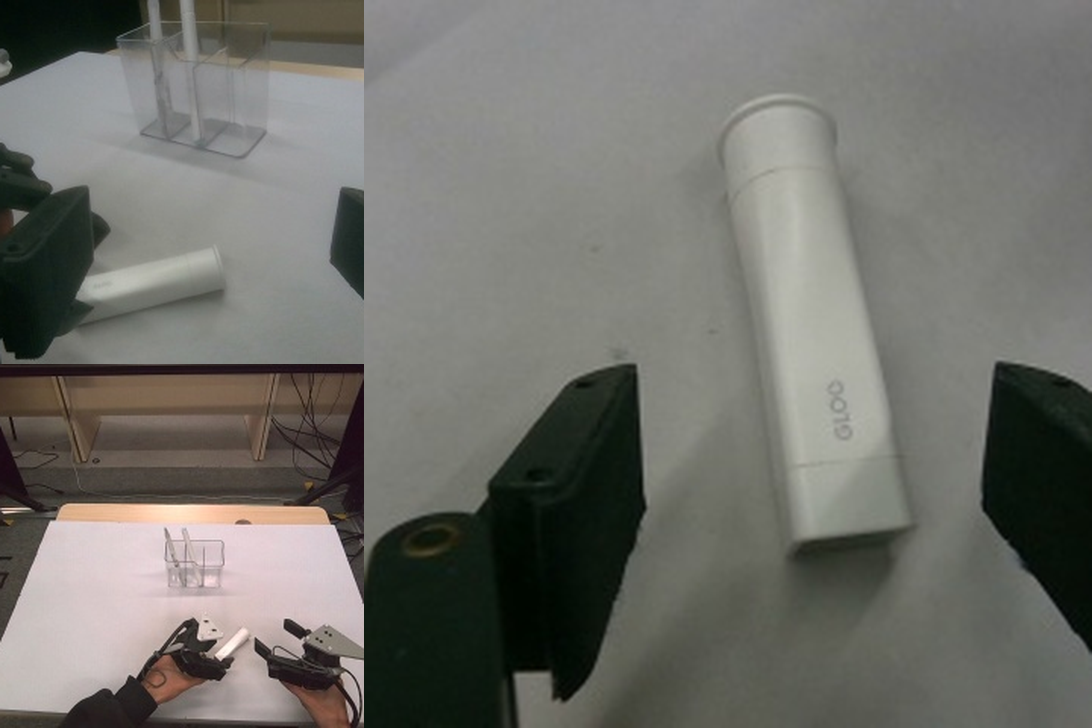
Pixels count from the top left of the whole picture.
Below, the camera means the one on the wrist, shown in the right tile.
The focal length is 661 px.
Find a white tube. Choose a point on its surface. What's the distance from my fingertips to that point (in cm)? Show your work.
Where the fingertips would meet: pixel (817, 408), depth ≈ 11.4 cm
White tube: pixel (814, 319), depth ≈ 11.6 cm
Ahead = object depth − fingertip depth = 11.6 − 11.4 = 0.2 cm
Right of the fingertips ≈ 0.0 cm
Down from the fingertips ≈ -1.5 cm
Straight-line distance = √(ahead² + right² + down²) = √(0.2² + 0.0² + (-1.5)²) = 1.5 cm
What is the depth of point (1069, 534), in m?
0.079
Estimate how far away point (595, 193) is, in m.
0.155
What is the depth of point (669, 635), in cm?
11.3
